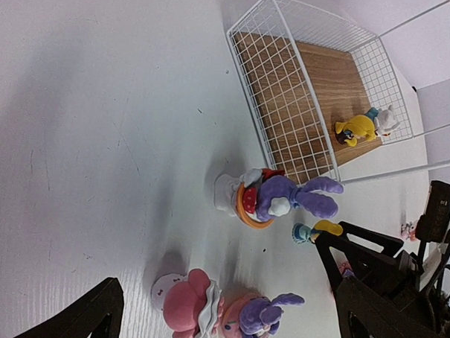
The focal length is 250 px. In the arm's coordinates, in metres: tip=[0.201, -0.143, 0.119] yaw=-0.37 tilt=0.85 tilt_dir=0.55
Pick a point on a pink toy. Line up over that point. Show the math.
Pink toy: at (190, 301)
Spot straight below the gripper: (146, 254)
Offset right in the picture ≈ 0.016 m
Offset up in the picture ≈ -0.026 m
Picture right, in the arm's axes = (cos(yaw), sin(yaw)) = (cos(-0.37), sin(-0.37)) = (0.932, -0.362)
Picture up, in the arm's axes = (-sin(yaw), cos(yaw)) = (0.362, 0.932)
Move = offset right * picture right + offset up * picture up = 0.016 * (0.932, -0.362) + (-0.026) * (0.362, 0.932) = (0.006, -0.030) m
Target = tip + move = (0.201, -0.143) + (0.006, -0.030) = (0.207, -0.173) m
Distance to move = sqrt(0.006^2 + (-0.030)^2) = 0.031 m
Lined up already (within 0.02 m)? 0.031 >= 0.02, so no
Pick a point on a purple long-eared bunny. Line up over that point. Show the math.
Purple long-eared bunny: at (260, 316)
Spot straight below the gripper: (146, 254)
Offset right in the picture ≈ 0.071 m
Offset up in the picture ≈ -0.048 m
Picture right, in the arm's axes = (cos(yaw), sin(yaw)) = (cos(-0.37), sin(-0.37)) = (0.932, -0.362)
Picture up, in the arm's axes = (-sin(yaw), cos(yaw)) = (0.362, 0.932)
Move = offset right * picture right + offset up * picture up = 0.071 * (0.932, -0.362) + (-0.048) * (0.362, 0.932) = (0.049, -0.070) m
Target = tip + move = (0.201, -0.143) + (0.049, -0.070) = (0.250, -0.213) m
Distance to move = sqrt(0.049^2 + (-0.070)^2) = 0.085 m
Lined up already (within 0.02 m)? 0.085 >= 0.02, so no
